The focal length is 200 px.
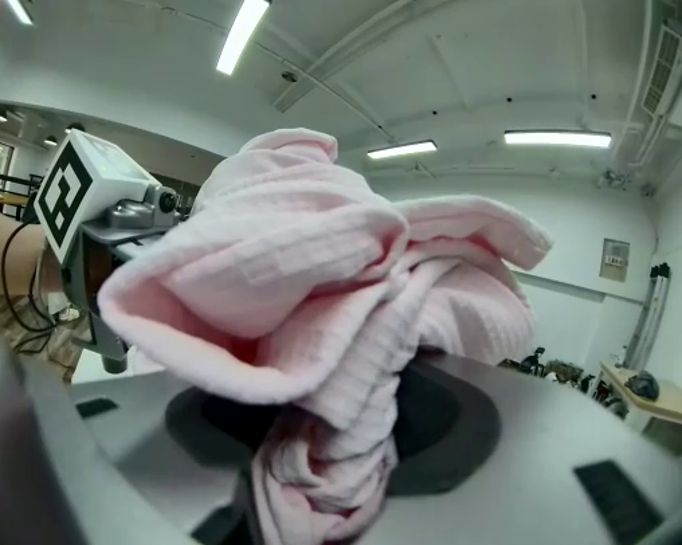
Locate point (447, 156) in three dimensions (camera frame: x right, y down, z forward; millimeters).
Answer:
(2033, -2104, 3167)

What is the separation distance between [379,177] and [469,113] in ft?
9.324

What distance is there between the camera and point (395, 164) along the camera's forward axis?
391.5 cm

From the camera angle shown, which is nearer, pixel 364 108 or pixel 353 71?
pixel 353 71

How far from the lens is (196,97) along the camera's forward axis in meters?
2.021

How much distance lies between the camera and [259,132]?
2.879 metres

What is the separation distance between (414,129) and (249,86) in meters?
3.004

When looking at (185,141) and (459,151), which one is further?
(459,151)

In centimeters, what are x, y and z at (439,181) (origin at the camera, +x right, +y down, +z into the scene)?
(205.7, -180.9, 368.0)

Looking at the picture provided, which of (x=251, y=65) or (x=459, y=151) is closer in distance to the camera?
(x=251, y=65)

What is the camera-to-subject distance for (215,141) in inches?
97.48

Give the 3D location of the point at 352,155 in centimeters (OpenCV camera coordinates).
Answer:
(29.6, -271.8, 420.8)

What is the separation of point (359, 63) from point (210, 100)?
2.424m

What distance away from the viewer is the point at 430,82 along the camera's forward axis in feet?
5.961

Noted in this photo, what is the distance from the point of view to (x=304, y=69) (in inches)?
77.75

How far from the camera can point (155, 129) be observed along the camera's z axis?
6.016 feet

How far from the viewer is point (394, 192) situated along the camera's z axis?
446.4 cm

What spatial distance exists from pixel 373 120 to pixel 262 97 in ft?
6.821

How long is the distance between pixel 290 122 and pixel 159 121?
2.326m

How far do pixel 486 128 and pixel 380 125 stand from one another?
1726mm

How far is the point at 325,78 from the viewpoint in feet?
6.487
